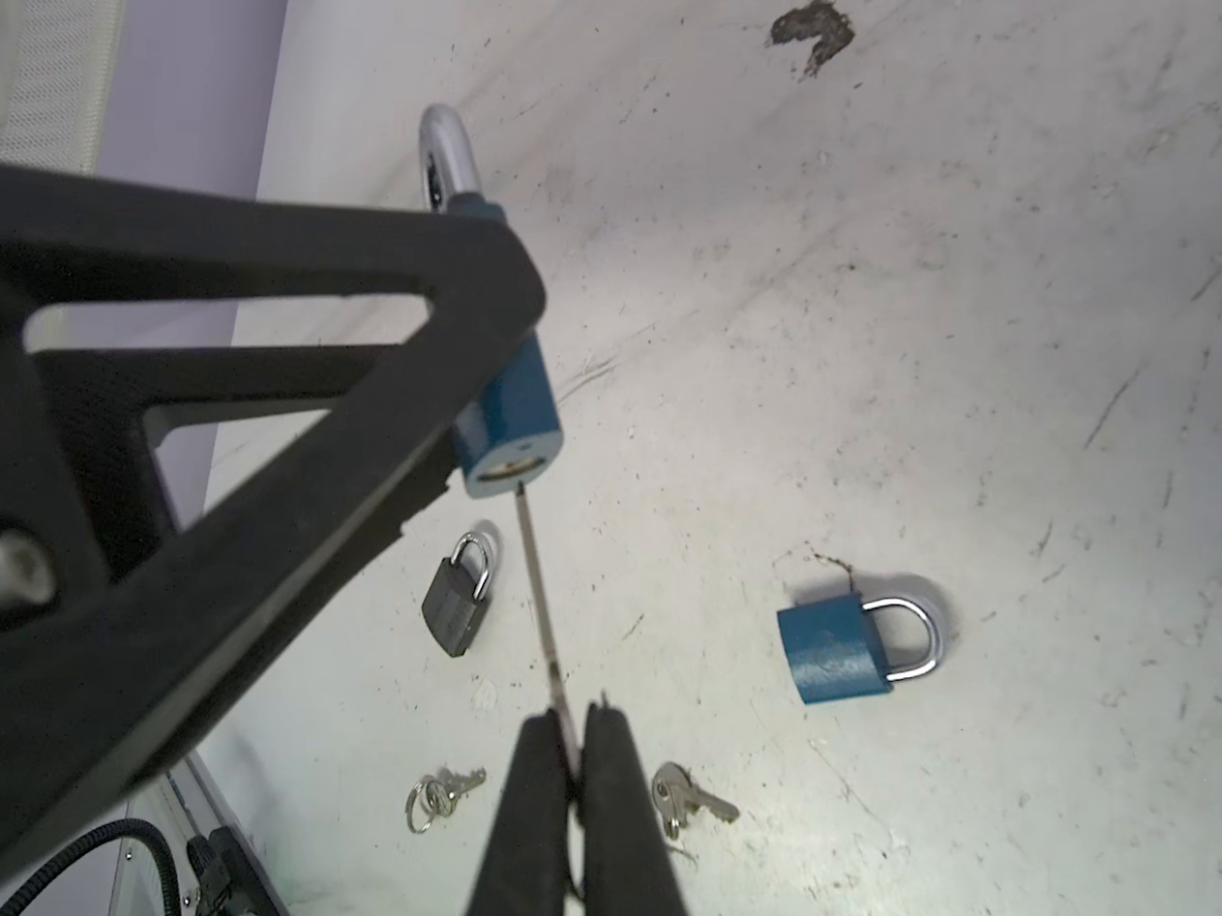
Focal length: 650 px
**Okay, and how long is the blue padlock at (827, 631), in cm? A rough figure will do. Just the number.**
4

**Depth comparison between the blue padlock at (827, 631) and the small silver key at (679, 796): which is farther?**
small silver key

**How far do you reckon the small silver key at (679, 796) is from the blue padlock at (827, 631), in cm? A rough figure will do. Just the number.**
8

